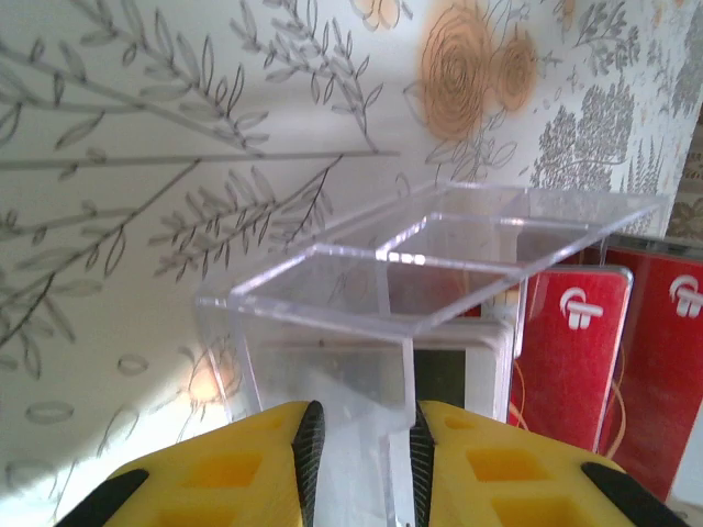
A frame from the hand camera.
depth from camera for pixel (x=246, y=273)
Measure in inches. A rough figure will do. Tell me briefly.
4 inches.
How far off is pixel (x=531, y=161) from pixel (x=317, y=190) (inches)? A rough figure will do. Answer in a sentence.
My estimate is 5 inches.
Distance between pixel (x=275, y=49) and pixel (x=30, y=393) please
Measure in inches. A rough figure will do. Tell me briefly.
Straight line: 3 inches.
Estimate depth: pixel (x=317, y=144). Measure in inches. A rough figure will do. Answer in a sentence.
The depth is 4 inches.
